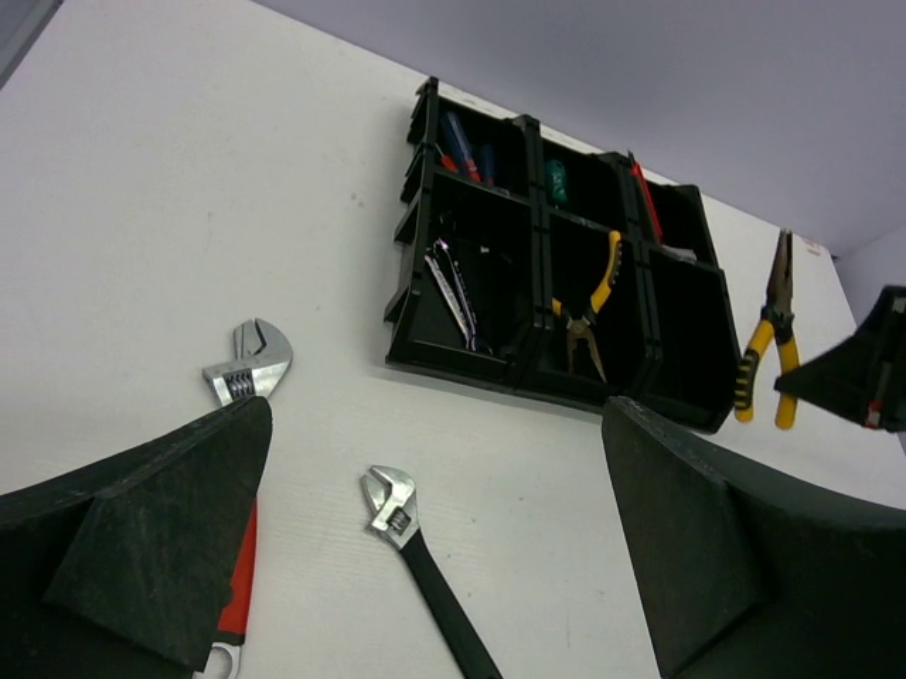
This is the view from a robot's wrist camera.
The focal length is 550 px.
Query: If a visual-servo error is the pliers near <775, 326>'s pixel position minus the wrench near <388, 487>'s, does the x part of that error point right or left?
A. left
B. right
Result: B. right
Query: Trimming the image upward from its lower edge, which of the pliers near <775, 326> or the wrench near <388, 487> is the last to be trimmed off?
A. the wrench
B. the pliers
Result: B. the pliers
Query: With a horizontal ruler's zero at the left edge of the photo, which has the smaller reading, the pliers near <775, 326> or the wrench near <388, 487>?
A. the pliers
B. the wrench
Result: B. the wrench
